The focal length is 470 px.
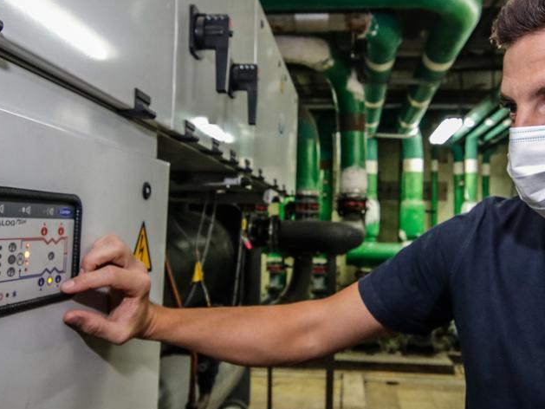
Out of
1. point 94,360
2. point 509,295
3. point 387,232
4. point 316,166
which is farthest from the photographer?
point 387,232

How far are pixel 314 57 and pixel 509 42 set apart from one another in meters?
1.80

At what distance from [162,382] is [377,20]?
6.24 feet

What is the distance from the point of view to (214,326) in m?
0.83

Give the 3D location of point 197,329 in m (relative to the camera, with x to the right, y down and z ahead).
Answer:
(-0.12, 0.22, 0.82)

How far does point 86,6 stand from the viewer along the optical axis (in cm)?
56

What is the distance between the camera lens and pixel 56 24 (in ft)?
1.68

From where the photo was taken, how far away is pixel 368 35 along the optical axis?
2.30 m

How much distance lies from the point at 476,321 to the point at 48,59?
714 mm

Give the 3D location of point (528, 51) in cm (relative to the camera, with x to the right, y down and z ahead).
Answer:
(40, -24, 69)

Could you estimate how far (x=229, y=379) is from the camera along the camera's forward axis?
1.87 m

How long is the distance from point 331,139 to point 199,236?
11.8ft

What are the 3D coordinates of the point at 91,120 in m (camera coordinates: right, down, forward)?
(-0.23, -0.11, 0.63)

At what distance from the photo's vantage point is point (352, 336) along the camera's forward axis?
91cm

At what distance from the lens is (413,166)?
467 cm

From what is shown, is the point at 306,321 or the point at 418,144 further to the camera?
the point at 418,144

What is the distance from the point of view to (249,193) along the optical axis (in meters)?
1.71

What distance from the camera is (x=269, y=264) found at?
4.22 m

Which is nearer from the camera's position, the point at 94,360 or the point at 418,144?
the point at 94,360

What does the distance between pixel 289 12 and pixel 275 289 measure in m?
2.61

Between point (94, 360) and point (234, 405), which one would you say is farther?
point (234, 405)

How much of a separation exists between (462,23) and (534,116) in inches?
62.7

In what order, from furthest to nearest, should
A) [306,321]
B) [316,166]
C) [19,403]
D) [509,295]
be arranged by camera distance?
[316,166] > [306,321] > [509,295] > [19,403]
